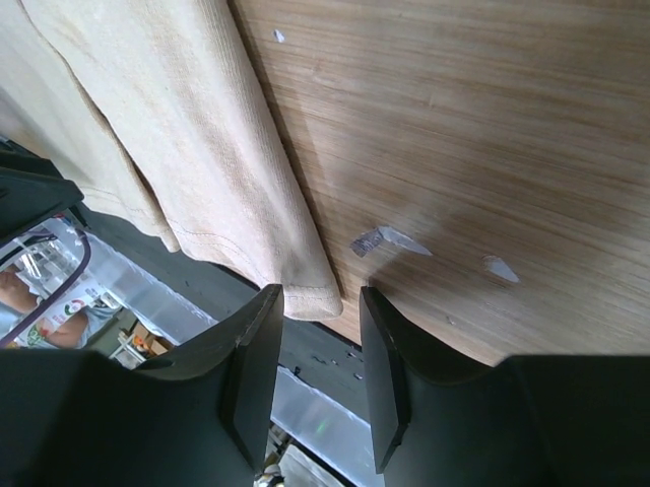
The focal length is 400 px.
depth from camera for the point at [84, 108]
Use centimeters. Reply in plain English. Looks like 17.4 cm.
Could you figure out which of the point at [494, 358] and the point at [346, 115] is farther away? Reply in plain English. I think the point at [494, 358].
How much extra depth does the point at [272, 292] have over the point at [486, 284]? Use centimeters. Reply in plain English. Approximately 2.1 cm.
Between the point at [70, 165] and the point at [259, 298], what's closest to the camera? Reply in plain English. The point at [259, 298] is closer to the camera.
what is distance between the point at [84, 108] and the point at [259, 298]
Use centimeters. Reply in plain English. Just about 12.7 cm.
